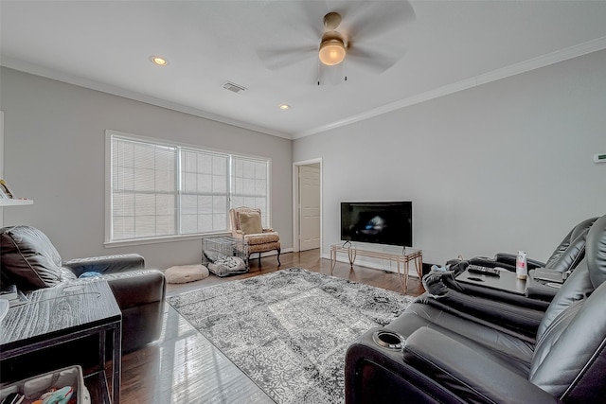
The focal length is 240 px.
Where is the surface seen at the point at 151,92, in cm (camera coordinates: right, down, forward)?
(-230, -168, 363)

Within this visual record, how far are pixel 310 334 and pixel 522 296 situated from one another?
155 cm

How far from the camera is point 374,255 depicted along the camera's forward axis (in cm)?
356

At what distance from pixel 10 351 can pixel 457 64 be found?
13.8 ft

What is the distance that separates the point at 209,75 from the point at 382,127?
2875mm

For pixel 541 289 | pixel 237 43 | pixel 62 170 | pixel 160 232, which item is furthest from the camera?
pixel 160 232

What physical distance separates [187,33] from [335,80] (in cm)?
159

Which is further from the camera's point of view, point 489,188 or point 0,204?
point 489,188

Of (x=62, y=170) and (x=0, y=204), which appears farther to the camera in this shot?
(x=62, y=170)

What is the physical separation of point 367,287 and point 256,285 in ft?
5.13

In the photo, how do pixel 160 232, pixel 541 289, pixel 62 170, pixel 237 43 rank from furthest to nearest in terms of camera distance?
pixel 160 232, pixel 62 170, pixel 237 43, pixel 541 289

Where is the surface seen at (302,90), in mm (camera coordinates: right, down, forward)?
(-7, -1660, 3533)

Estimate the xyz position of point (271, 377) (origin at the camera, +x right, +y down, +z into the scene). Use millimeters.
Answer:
(-215, 1189, 1614)

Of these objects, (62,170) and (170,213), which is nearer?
(62,170)

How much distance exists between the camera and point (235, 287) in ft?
10.8

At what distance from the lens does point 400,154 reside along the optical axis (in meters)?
4.01

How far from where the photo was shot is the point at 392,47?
253cm

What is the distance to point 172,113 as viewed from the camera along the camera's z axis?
4078 mm

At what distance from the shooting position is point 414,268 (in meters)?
3.85

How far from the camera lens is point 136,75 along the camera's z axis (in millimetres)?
3143

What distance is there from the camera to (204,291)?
3104mm

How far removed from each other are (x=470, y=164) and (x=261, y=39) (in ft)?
10.2

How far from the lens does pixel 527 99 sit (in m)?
2.89
